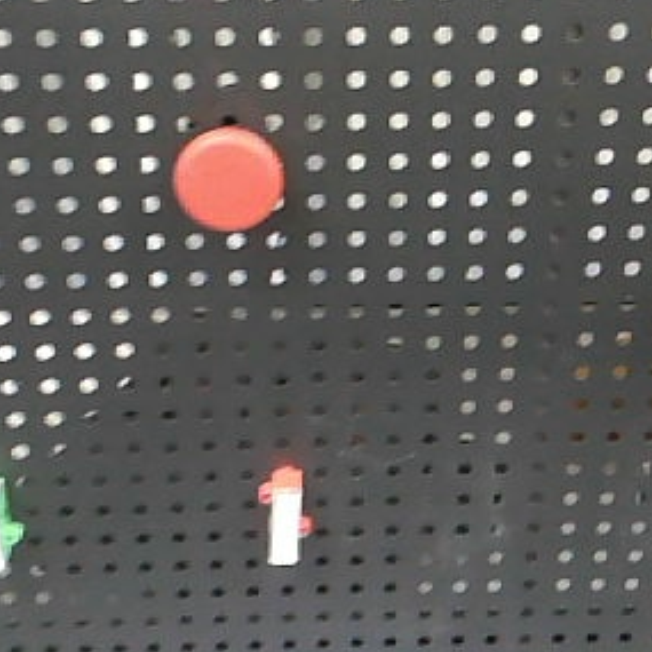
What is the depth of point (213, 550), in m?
0.503
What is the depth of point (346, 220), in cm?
43.7
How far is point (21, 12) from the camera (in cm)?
39.8
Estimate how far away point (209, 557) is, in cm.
50.4
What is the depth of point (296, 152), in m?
0.424
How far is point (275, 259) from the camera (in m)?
0.444
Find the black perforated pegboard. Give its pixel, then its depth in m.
(126, 289), 0.446 m
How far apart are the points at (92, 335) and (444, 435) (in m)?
0.153
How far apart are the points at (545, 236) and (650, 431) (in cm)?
10.4
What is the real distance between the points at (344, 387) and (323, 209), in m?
0.080
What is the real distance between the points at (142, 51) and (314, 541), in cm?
22.3
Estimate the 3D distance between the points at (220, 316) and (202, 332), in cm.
1.0
